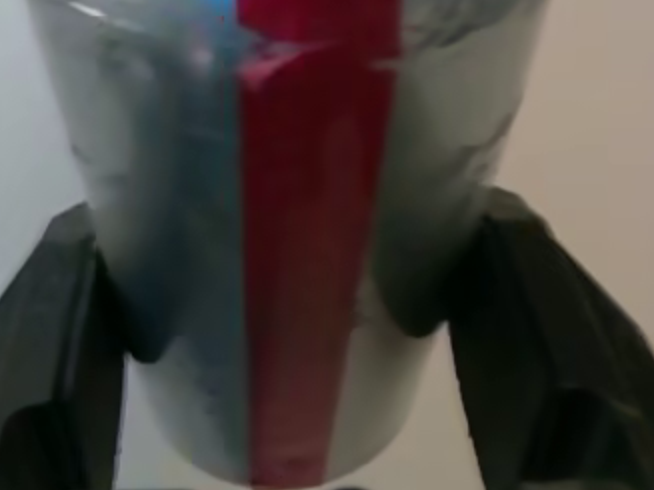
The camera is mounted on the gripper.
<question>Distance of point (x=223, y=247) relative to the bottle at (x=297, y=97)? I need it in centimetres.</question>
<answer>2.2 centimeters</answer>
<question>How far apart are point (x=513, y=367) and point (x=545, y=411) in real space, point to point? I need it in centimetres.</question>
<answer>0.9 centimeters</answer>
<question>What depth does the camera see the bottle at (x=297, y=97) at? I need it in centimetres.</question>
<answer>6.6 centimeters</answer>
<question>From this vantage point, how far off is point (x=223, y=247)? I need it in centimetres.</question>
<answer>8.3 centimeters</answer>
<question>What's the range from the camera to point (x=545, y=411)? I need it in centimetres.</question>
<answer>8.6 centimeters</answer>
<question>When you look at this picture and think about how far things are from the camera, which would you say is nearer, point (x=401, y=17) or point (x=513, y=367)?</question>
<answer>Point (x=401, y=17)</answer>
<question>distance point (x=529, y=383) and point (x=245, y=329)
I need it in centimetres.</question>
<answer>3.2 centimeters</answer>
